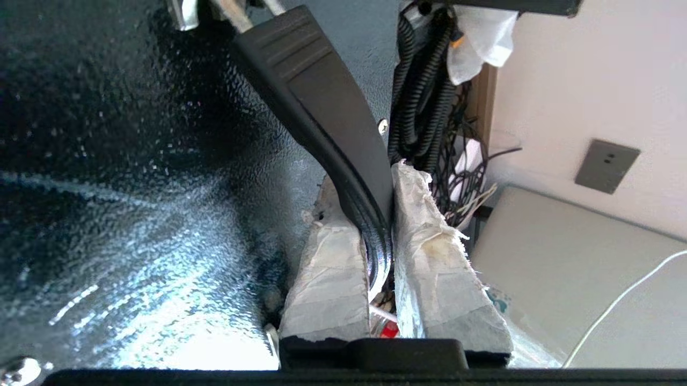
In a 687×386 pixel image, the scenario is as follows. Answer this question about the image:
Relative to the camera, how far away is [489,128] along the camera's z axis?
0.80 meters

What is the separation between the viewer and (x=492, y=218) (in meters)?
0.81

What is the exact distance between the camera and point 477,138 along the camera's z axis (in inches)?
31.20
